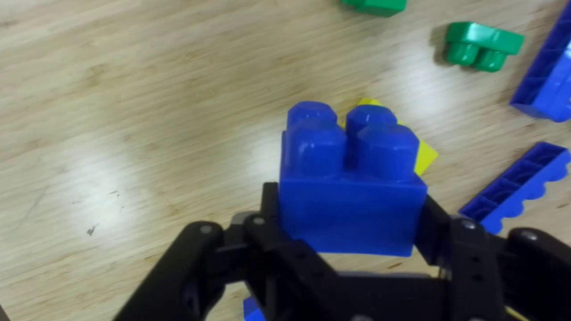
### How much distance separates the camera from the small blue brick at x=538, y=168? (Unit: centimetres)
roughly 37.0 centimetres

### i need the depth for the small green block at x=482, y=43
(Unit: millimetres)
roughly 317 millimetres

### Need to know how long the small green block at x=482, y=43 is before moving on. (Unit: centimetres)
roughly 6.6 centimetres

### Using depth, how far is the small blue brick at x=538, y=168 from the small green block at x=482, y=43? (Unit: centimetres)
roughly 16.3 centimetres

